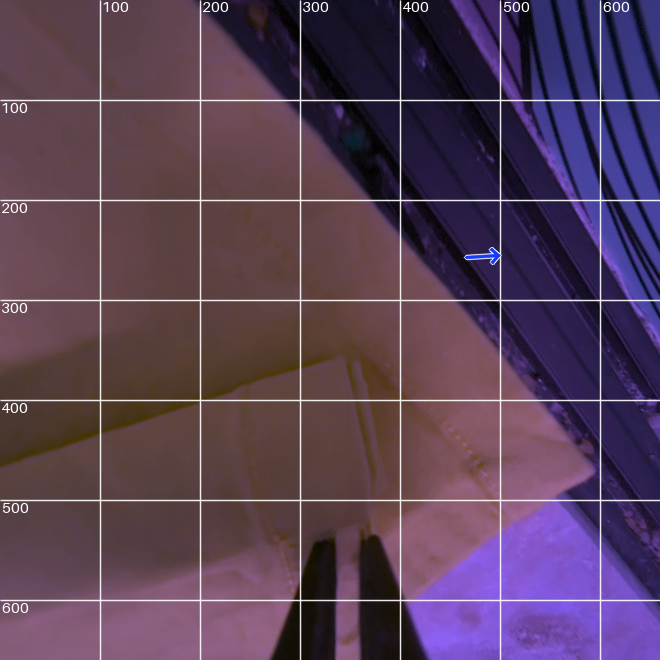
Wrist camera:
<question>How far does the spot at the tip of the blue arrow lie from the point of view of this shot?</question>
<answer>roughly 12.1 cm</answer>
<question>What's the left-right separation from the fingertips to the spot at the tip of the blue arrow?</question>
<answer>right 4.8 cm</answer>
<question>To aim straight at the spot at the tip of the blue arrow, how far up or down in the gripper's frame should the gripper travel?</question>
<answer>up 5.3 cm</answer>
